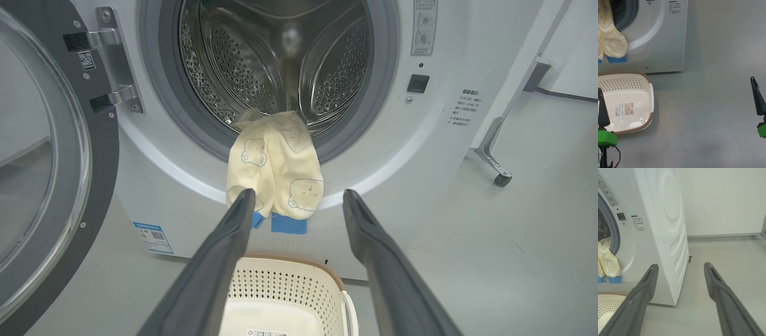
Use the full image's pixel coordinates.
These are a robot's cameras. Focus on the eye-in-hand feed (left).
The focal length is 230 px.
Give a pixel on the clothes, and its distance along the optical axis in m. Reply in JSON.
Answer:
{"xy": [275, 173], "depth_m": 0.370}

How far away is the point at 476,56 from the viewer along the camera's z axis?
248mm

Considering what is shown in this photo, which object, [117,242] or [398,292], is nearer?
[398,292]

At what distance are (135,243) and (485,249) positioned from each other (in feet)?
3.168

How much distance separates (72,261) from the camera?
0.871 ft

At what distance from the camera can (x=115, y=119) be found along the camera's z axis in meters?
0.299

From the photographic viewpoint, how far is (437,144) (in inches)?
12.27

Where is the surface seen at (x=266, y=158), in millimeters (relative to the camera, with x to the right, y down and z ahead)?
(-52, -4, 362)

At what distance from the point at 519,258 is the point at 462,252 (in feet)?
0.551

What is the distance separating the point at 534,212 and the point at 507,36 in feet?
2.925

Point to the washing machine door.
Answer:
[47, 164]

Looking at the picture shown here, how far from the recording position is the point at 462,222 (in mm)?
728

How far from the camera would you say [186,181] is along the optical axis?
1.296ft

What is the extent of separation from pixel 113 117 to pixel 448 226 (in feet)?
2.850

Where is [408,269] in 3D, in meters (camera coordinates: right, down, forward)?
(0.032, 0.032, 0.066)

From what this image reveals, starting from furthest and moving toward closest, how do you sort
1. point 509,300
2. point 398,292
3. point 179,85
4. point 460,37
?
1. point 509,300
2. point 179,85
3. point 460,37
4. point 398,292

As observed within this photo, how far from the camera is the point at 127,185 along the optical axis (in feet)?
1.328

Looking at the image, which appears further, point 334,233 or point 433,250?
point 433,250

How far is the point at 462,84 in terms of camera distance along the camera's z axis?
0.871ft
